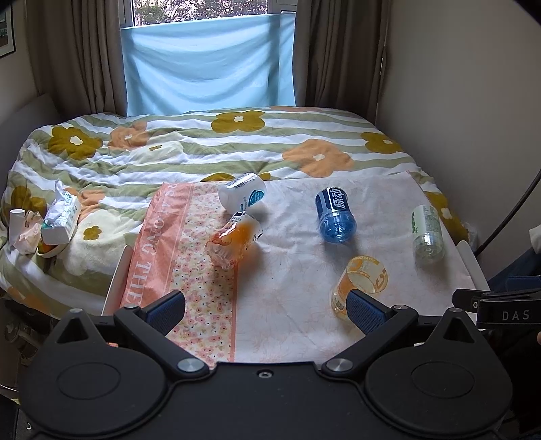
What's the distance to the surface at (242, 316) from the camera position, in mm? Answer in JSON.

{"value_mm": 343}

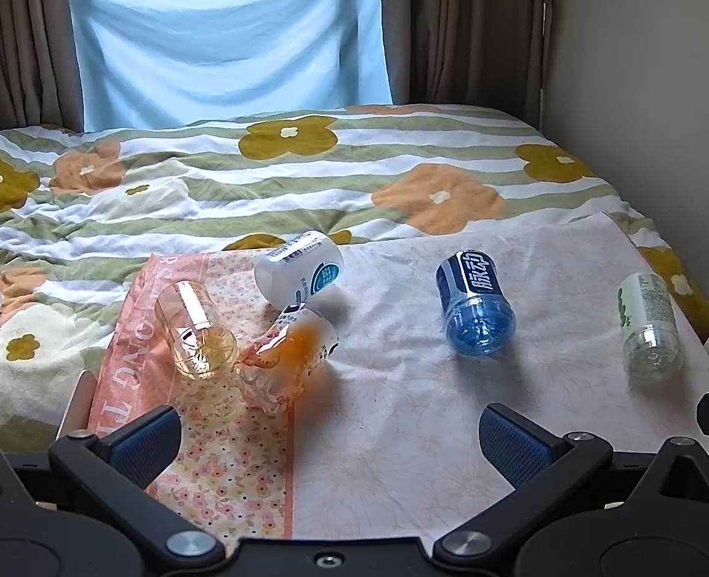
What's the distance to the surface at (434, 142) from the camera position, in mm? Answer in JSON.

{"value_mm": 1176}

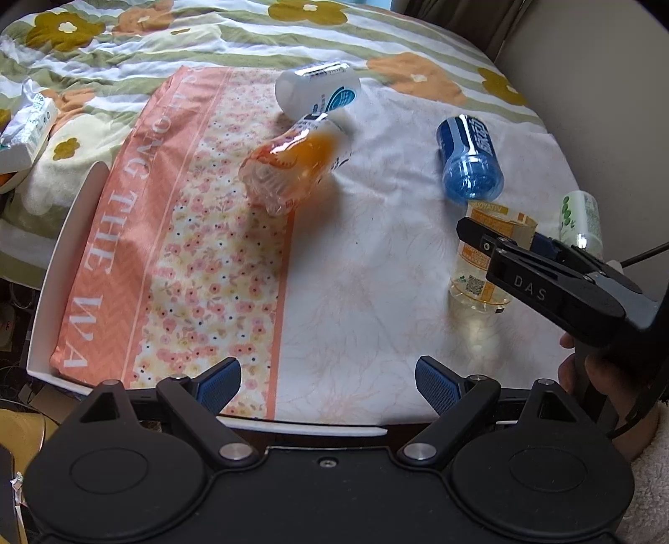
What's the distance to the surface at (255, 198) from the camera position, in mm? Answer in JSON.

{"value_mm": 241}

